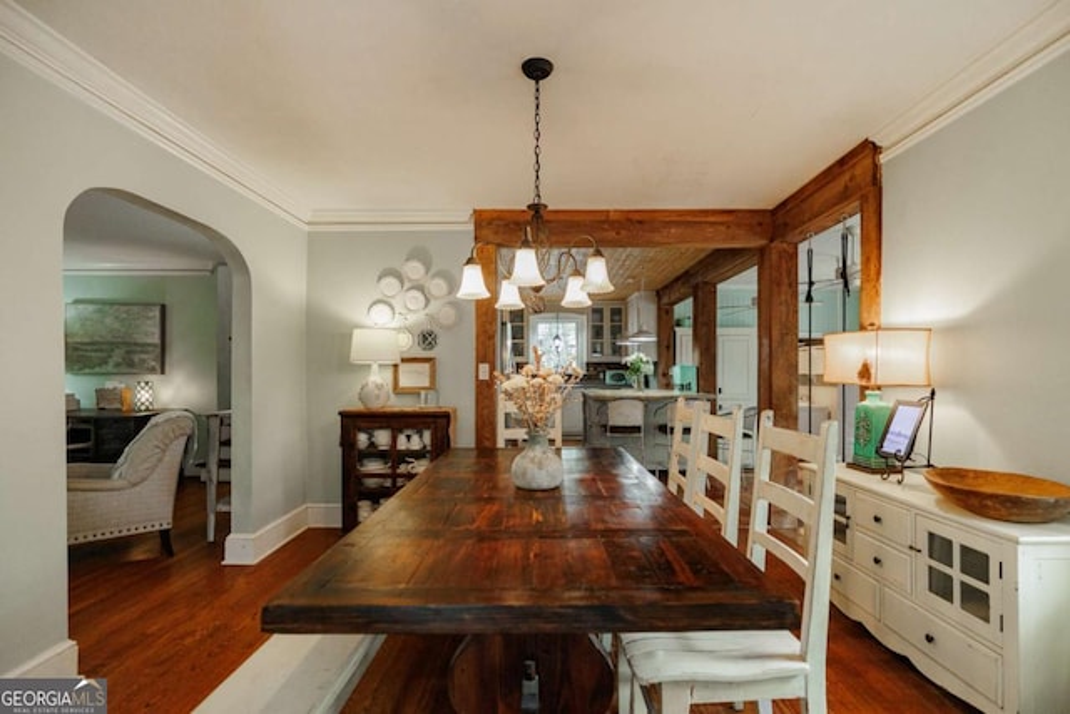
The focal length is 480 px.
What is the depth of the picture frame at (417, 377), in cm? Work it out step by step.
Endpoints: (394, 374), (436, 374)
Actual span: about 33.1 cm
Span in pixels = 436 - 394 = 42 px
Depth = focal length * actual span / span in pixels = 480 * 33.1 / 42 = 378.3 cm
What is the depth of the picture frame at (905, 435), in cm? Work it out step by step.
Endpoints: (921, 399), (899, 462)
Actual span: about 30.4 cm
Span in pixels = sqrt((921 - 899)^2 + (462 - 399)^2) = 67 px
Depth = focal length * actual span / span in pixels = 480 * 30.4 / 67 = 217.8 cm
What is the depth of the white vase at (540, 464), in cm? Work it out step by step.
Endpoints: (537, 429), (537, 491)
Actual span: about 23.2 cm
Span in pixels = 491 - 429 = 62 px
Depth = focal length * actual span / span in pixels = 480 * 23.2 / 62 = 179.6 cm
